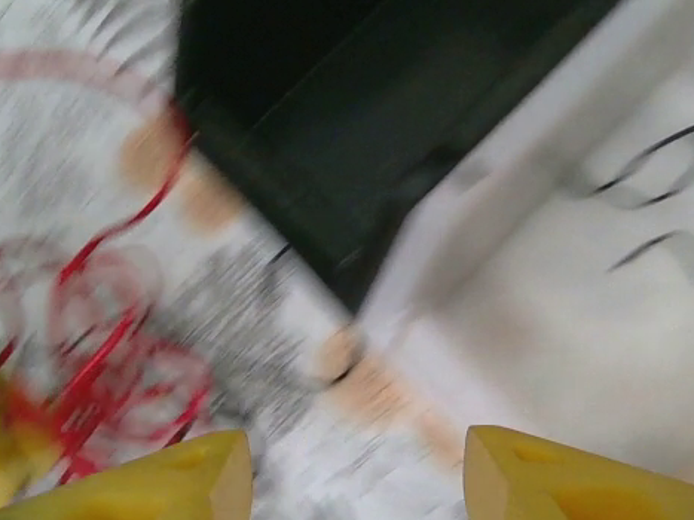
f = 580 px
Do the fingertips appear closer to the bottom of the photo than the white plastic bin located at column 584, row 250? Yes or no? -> yes
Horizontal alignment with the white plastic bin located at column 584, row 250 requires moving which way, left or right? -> right
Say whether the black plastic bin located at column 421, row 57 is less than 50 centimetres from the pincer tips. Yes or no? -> yes
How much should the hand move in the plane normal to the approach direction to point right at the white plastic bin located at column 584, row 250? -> right by 9.0 centimetres, then down by 2.8 centimetres
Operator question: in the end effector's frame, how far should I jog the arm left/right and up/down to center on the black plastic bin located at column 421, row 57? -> right by 3.2 centimetres, then up by 3.3 centimetres
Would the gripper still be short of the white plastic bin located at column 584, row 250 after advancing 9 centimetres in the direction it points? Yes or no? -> yes
